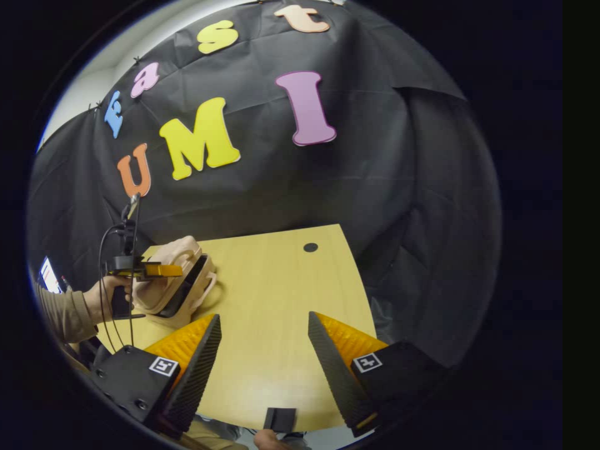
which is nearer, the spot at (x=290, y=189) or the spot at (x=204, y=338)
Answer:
the spot at (x=204, y=338)
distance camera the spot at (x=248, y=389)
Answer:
about 29.4 centimeters
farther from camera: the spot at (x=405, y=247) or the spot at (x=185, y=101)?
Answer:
the spot at (x=405, y=247)
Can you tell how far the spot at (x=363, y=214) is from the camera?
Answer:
about 85.4 centimeters
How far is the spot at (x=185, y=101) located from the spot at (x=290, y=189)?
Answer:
about 59.9 centimeters
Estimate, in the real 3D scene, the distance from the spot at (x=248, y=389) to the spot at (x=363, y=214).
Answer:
about 80.7 centimeters
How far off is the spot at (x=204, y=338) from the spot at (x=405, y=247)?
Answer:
about 105.4 centimeters
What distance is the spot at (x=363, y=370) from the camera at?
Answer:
about 6.7 centimeters
